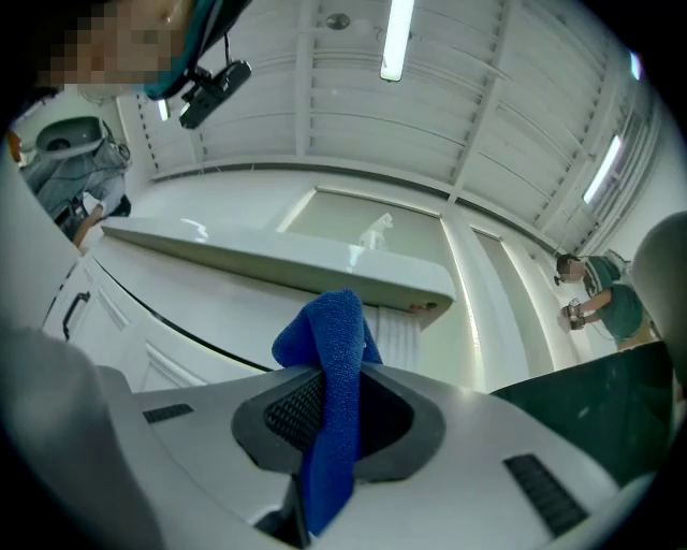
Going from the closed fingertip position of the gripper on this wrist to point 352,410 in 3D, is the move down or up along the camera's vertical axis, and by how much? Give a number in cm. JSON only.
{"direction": "down", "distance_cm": 2.0}

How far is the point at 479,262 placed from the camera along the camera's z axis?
1093mm

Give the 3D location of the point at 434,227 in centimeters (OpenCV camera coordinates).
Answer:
(102.3, -59.7, 162.3)

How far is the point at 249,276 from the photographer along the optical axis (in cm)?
19.1

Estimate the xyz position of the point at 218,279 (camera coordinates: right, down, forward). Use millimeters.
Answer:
(-165, -1, 185)

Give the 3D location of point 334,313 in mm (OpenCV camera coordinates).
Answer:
(-5, 20, 97)

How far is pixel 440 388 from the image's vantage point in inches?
2.39

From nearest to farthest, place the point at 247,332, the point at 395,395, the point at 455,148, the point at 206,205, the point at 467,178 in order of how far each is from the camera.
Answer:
the point at 395,395 → the point at 247,332 → the point at 206,205 → the point at 455,148 → the point at 467,178

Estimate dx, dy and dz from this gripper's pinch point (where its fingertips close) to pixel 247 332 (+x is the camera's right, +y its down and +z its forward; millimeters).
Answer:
(-93, 1, 46)

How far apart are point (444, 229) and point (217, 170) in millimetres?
3350

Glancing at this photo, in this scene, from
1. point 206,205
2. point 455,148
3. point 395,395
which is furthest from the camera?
point 455,148

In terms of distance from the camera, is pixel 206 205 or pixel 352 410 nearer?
pixel 352 410

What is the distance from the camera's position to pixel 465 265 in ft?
3.957

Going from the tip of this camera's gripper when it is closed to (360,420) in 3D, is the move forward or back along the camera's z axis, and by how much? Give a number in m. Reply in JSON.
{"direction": "back", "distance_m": 0.029}

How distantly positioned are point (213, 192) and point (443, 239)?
100.99 inches

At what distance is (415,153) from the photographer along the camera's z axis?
1.535m

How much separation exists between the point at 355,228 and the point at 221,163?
2.381 meters

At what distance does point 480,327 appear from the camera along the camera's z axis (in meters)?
0.882

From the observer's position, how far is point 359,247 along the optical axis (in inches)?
7.29

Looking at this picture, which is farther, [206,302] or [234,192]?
[234,192]

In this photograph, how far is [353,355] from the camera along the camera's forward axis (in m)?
0.088

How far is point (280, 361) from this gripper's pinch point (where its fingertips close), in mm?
42

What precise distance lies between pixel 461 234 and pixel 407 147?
1.189 meters

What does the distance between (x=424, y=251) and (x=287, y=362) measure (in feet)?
4.792

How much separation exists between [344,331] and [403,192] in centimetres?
214.2

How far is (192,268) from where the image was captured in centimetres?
19.1

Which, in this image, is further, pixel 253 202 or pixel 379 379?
pixel 253 202
